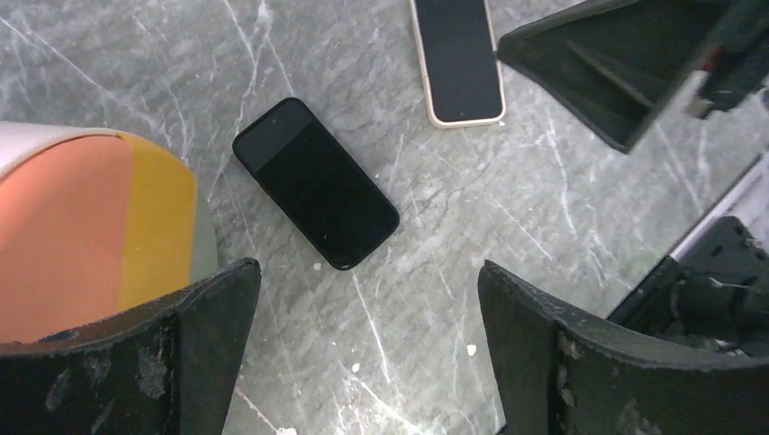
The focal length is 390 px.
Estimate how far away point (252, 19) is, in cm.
35.5
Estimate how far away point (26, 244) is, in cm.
11.6
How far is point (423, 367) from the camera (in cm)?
35.2
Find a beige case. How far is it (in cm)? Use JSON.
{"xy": [436, 121], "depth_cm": 36.1}
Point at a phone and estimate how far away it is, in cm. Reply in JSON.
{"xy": [308, 174], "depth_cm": 34.1}
